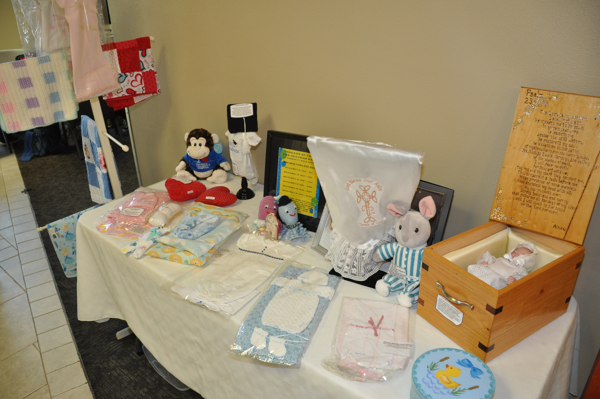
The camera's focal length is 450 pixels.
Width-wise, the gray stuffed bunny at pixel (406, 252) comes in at 0.12 m.
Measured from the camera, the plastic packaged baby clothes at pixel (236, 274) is 1.29 m away.
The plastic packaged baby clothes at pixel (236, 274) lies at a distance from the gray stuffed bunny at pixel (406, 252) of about 0.48 m.
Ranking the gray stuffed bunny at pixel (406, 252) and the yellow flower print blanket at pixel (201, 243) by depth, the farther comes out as the yellow flower print blanket.
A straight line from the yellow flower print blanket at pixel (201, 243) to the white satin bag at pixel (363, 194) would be 0.52 m long.
